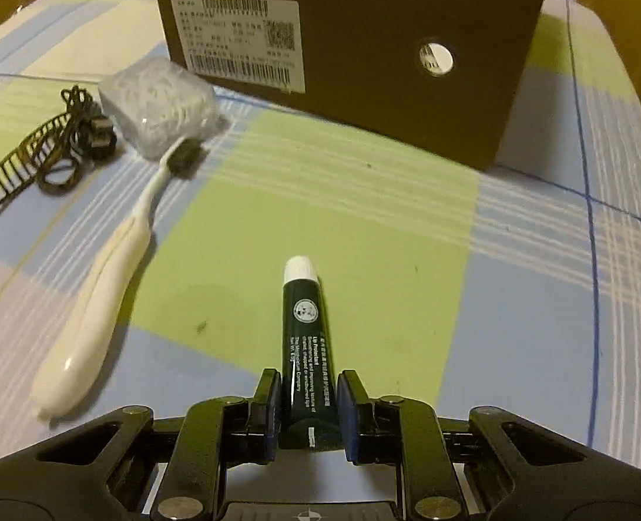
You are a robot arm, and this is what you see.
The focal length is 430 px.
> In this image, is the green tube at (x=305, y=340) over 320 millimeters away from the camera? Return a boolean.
False
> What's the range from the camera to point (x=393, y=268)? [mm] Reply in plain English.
From the lens, point (x=393, y=268) is about 210 millimeters away.
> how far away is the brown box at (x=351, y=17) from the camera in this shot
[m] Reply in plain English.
The z-distance from the camera to the brown box at (x=351, y=17) is 0.214 meters.
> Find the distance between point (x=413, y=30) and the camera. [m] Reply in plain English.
From the viewpoint of this photo, point (x=413, y=30) is 0.205 meters away.
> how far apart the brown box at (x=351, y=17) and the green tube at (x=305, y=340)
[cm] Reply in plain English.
The 3D distance between the brown box at (x=351, y=17) and the green tube at (x=305, y=340) comes to 17.4 centimeters.
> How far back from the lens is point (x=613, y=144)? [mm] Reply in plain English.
In this image, the depth of point (x=613, y=144) is roughly 283 millimeters.
